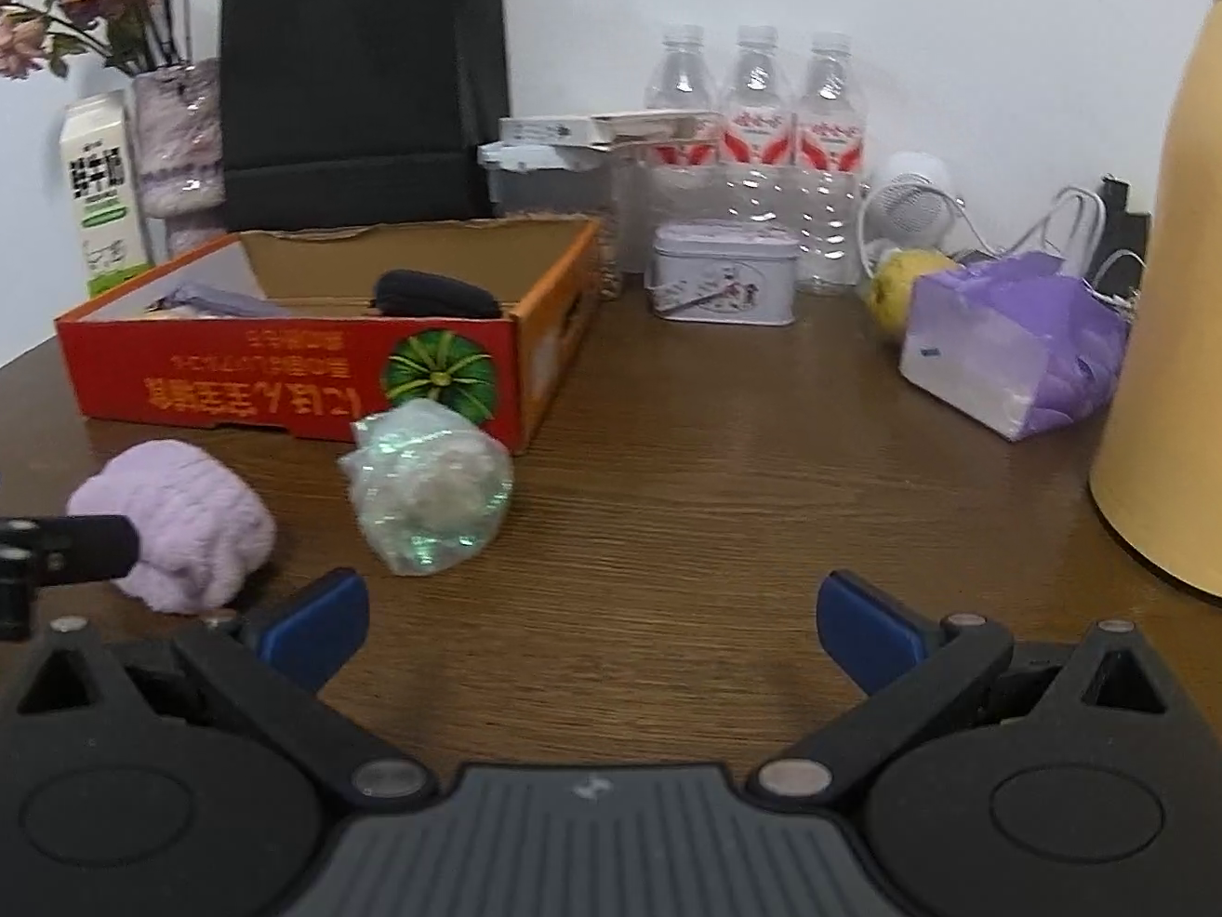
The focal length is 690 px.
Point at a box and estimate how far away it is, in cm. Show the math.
Location: (720, 272)
Edge pixels: (652, 267), (795, 278)
Apparent size = sqrt((795 - 652)**2 + (278 - 267)**2) = 143 px
Physical size ~ 10.5 cm
Depth = focal length * physical size / apparent size = 690 * 10.5 / 143 = 50.7 cm
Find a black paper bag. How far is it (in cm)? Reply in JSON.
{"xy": [363, 49], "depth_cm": 47.9}
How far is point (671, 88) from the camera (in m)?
0.532
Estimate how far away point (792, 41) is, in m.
0.518
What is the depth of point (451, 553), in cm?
25.8
